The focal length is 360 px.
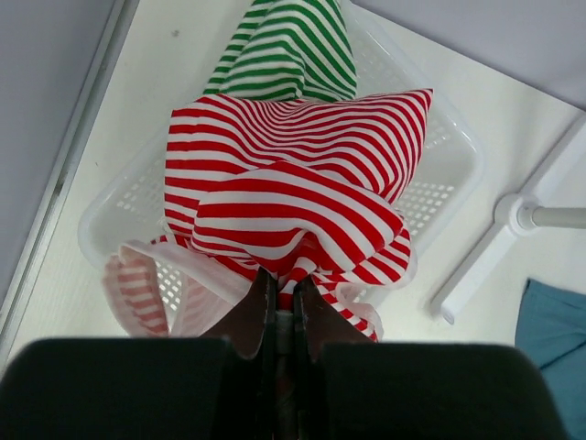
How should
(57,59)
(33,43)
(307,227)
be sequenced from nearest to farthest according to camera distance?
(307,227) < (33,43) < (57,59)

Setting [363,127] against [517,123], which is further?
[517,123]

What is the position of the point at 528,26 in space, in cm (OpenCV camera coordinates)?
(26.0, -21.9, 39.2)

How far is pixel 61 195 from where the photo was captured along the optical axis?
16.37 inches

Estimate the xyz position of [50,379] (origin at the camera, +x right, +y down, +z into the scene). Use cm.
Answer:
(-2.2, 1.4, 3.1)

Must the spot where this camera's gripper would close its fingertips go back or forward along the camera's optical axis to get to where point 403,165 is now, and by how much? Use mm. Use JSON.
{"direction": "forward", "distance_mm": 34}

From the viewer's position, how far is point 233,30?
0.426 metres

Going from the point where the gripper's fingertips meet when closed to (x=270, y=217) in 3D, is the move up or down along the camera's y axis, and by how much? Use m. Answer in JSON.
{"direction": "up", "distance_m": 0.022}

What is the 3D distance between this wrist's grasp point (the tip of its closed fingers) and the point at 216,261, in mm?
36

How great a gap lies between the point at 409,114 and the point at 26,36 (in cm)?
35.7

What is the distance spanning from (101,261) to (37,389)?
0.321 metres

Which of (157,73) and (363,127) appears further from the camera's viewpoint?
(157,73)

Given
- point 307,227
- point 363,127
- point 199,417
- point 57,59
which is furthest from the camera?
point 57,59

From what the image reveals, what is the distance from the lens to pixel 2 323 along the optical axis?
41.0 centimetres

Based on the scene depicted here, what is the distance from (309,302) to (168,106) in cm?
39.0

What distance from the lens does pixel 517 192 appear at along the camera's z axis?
19.33 inches

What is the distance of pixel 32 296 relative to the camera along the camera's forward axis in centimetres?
40.6

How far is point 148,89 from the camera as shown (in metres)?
0.415

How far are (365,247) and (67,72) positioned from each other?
16.69 inches

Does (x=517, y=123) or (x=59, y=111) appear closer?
(x=59, y=111)

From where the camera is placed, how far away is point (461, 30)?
1.428ft

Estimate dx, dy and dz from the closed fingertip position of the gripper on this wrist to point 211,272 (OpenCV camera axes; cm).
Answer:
(-3.5, 0.3, 1.1)

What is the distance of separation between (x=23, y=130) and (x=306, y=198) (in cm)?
37.1

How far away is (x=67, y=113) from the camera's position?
42.2 centimetres

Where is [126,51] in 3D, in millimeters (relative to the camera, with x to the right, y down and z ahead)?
(-194, -199, 409)

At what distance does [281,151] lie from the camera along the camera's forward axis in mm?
176

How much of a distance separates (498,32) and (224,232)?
44.4 centimetres
